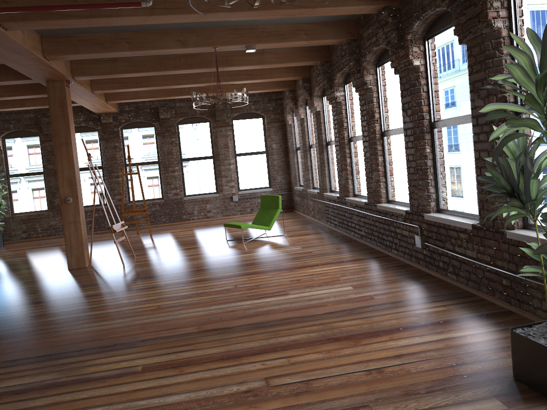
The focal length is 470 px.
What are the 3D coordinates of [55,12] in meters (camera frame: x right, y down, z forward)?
(-2.24, -1.76, 4.87)

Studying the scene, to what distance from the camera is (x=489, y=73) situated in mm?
4071

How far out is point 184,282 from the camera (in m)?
6.16

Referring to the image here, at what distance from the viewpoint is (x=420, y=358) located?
3313 millimetres

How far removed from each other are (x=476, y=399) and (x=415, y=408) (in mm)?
367

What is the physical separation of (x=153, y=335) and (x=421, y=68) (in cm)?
403

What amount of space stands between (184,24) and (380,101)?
294 centimetres

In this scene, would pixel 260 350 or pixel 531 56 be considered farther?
pixel 260 350

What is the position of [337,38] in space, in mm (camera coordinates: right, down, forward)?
(934, -2097, 6864)

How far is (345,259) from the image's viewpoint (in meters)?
6.62

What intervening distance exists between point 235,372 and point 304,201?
852 cm

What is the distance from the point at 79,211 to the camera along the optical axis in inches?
306

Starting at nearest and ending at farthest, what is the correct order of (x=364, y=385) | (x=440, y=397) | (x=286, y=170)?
(x=440, y=397) < (x=364, y=385) < (x=286, y=170)

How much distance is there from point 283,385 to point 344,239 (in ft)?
16.8

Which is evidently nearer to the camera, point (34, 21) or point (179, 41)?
point (34, 21)

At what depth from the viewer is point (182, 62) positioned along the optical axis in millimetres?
7949

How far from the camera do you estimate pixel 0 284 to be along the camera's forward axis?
715cm

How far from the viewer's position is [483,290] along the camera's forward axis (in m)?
4.47

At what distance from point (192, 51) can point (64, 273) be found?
13.2 ft

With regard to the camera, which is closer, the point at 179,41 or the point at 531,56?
the point at 531,56

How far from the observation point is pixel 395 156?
21.4 feet

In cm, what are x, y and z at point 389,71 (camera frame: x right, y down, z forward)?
(160, -153, 650)

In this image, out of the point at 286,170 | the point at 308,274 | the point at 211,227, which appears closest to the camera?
the point at 308,274
